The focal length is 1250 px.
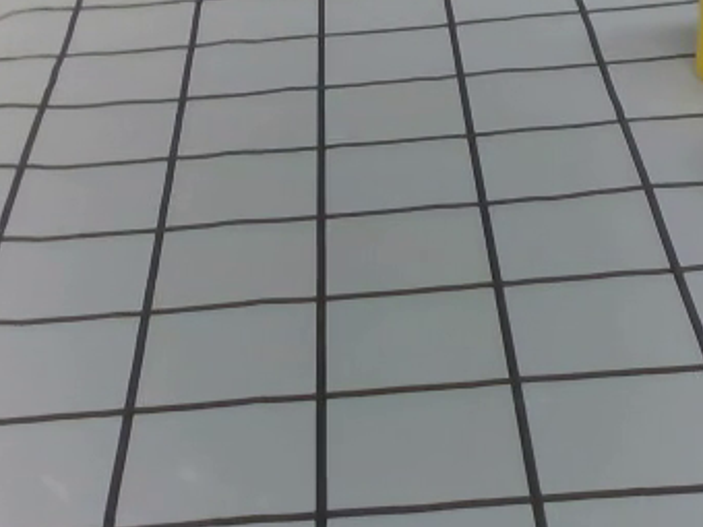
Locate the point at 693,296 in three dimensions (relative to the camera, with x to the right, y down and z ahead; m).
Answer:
(0.096, 0.009, 0.352)

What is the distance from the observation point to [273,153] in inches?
17.20

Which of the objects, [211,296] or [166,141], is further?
[166,141]

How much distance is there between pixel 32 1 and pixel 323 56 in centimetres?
14.6

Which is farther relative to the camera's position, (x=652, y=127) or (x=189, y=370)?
(x=652, y=127)

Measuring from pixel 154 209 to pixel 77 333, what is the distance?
65 millimetres

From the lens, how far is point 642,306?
0.35m

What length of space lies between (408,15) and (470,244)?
166 mm

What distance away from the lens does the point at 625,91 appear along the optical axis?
45.1 centimetres

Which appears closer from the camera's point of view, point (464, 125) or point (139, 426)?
point (139, 426)

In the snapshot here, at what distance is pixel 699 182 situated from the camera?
400 mm

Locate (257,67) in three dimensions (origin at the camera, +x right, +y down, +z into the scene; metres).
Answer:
(-0.036, -0.075, 0.492)

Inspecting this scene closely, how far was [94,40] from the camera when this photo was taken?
1.717 feet

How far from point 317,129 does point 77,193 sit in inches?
3.39

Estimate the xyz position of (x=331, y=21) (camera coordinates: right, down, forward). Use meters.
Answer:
(-0.008, -0.098, 0.520)

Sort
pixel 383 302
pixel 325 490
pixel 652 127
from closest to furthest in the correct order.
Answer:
pixel 325 490
pixel 383 302
pixel 652 127

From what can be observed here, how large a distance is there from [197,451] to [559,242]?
131mm

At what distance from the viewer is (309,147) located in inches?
17.28

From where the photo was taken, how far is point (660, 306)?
13.78 inches

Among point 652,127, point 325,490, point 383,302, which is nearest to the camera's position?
point 325,490

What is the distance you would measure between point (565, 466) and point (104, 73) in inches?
10.77

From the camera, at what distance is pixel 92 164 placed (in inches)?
17.39

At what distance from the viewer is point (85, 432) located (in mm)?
327
